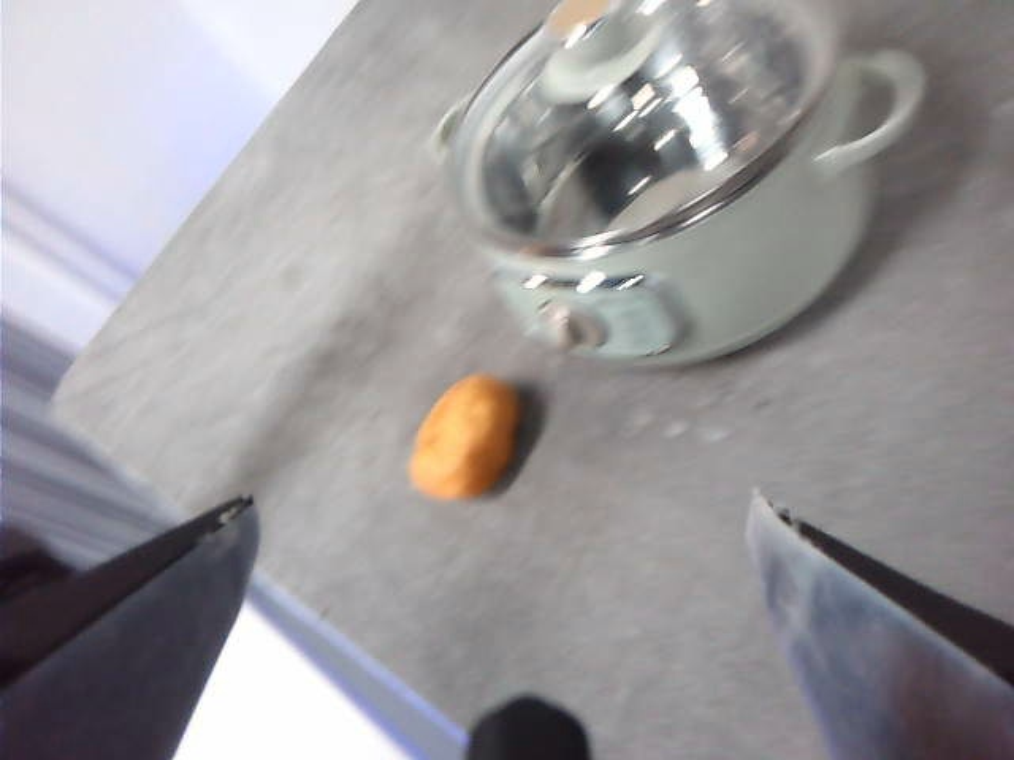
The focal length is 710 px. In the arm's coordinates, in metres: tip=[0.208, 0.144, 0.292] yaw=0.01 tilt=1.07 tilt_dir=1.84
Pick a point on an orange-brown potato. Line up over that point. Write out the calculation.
Orange-brown potato: pixel (463, 452)
Where the gripper would land: (766, 757)
Offset right in the image: about -0.144 m
Offset up in the image: about 0.173 m
Image right, in the arm's axes = (cos(yaw), sin(yaw)) = (cos(0.01), sin(0.01)) = (1.000, 0.010)
Image up, in the arm's axes = (-sin(yaw), cos(yaw)) = (-0.010, 1.000)
Move = offset right * image right + offset up * image up = -0.144 * (1.000, 0.010) + 0.173 * (-0.010, 1.000) = (-0.146, 0.172) m
Goal = tip + move = (0.208, 0.144) + (-0.146, 0.172) = (0.062, 0.316) m
Length of the move = sqrt((-0.146)^2 + 0.172^2) = 0.226 m
Lined up to begin with (within 0.02 m)? 0.226 >= 0.02, so no
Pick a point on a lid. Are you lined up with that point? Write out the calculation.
Lid: pixel (636, 111)
Where the gripper would land: (766, 757)
Offset right in the image: about 0.002 m
Offset up in the image: about 0.400 m
Image right, in the arm's axes = (cos(yaw), sin(yaw)) = (cos(0.01), sin(0.01)) = (1.000, 0.010)
Image up, in the arm's axes = (-sin(yaw), cos(yaw)) = (-0.010, 1.000)
Move = offset right * image right + offset up * image up = 0.002 * (1.000, 0.010) + 0.400 * (-0.010, 1.000) = (-0.002, 0.400) m
Goal = tip + move = (0.208, 0.144) + (-0.002, 0.400) = (0.206, 0.544) m
Length of the move = sqrt((-0.002)^2 + 0.400^2) = 0.400 m
Lined up (within 0.02 m)? 0.400 >= 0.02, so no
